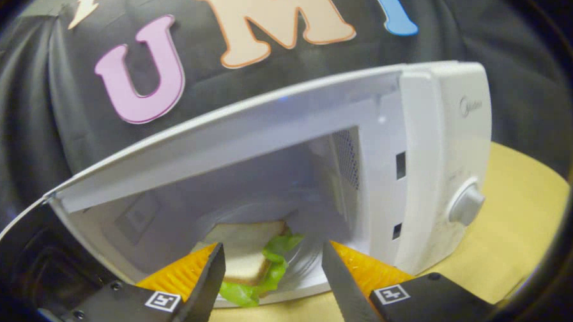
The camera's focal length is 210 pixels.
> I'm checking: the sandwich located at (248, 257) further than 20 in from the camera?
No
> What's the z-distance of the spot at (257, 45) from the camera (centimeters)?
39.8 cm
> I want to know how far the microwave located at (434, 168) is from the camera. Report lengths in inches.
4.4 in
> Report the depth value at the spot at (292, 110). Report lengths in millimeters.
108 mm
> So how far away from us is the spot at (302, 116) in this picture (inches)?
4.3 in
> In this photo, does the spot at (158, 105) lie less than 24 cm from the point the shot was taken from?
No
